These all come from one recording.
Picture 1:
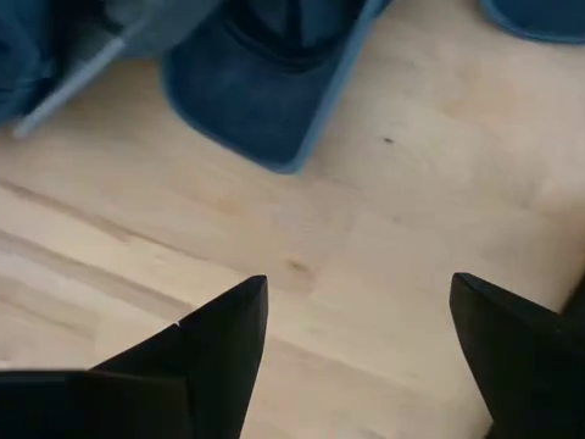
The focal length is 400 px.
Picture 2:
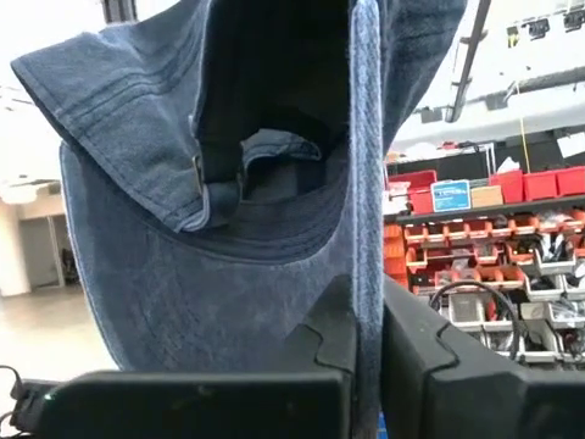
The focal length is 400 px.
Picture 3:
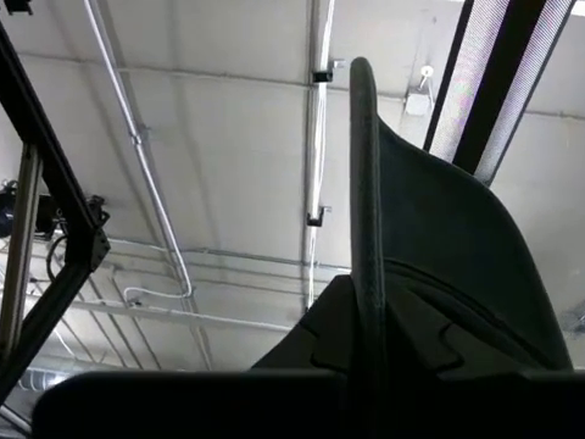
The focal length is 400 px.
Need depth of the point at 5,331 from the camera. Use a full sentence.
The camera is separated from the point at 5,331 by 55.3 cm.
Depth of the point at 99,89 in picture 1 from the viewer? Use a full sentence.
The distance from the camera to the point at 99,89 in picture 1 is 33.2 cm.
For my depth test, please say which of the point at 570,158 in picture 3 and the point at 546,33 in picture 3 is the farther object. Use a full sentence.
Of the pair the point at 570,158 in picture 3 and the point at 546,33 in picture 3, the one farther out is the point at 570,158 in picture 3.
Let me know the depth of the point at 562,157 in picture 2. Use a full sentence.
Along the camera's viewing axis, the point at 562,157 in picture 2 is 402.9 cm out.
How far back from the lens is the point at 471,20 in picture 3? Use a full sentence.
The point at 471,20 in picture 3 has a depth from the camera of 86.4 cm.
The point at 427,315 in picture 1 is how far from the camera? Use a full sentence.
The range from the camera to the point at 427,315 in picture 1 is 33.9 cm.
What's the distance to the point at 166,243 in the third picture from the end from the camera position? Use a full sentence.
The point at 166,243 in the third picture from the end is at a depth of 35.6 cm.
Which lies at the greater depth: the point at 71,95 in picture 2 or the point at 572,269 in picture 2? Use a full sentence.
Of the point at 71,95 in picture 2 and the point at 572,269 in picture 2, the camera is farther from the point at 572,269 in picture 2.
